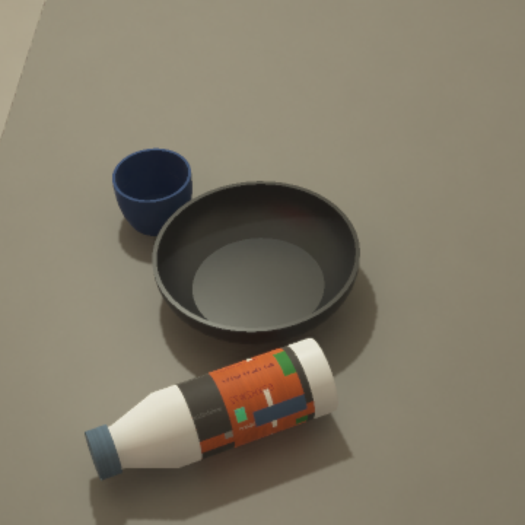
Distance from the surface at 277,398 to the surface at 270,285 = 5.1in
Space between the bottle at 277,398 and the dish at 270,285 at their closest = 0.5in
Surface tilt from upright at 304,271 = 90 deg
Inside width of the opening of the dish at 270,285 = 5.1in
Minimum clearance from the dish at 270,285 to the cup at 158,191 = 0.3in
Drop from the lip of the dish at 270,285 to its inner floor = 1.3in
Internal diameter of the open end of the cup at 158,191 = 2.0in
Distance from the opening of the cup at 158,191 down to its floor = 1.5in
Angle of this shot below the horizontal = 46 deg
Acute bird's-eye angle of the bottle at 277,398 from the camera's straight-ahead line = 71 deg
